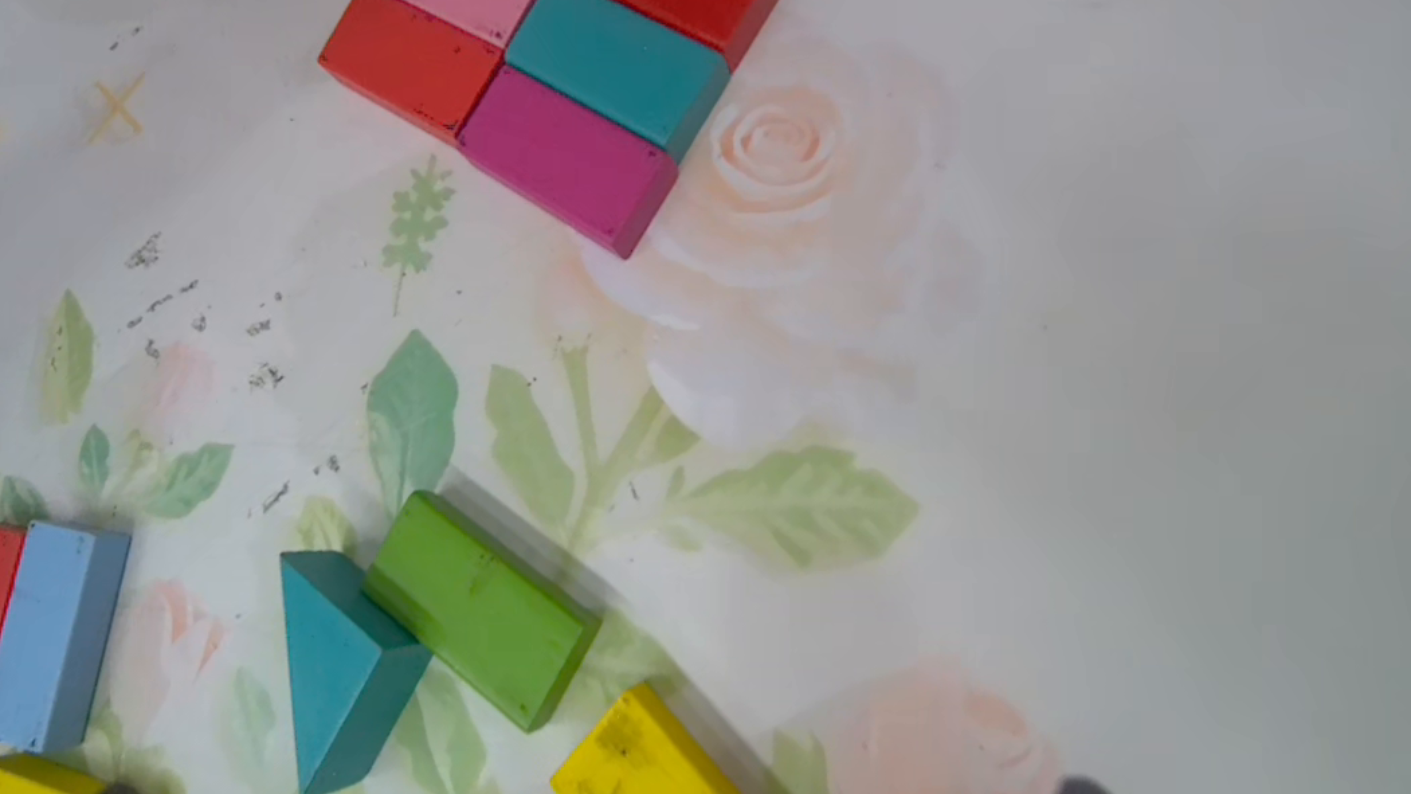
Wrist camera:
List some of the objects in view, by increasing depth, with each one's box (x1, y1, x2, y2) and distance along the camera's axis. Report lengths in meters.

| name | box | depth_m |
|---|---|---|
| green block | [365, 492, 599, 732] | 0.229 |
| pink block | [460, 66, 678, 258] | 0.253 |

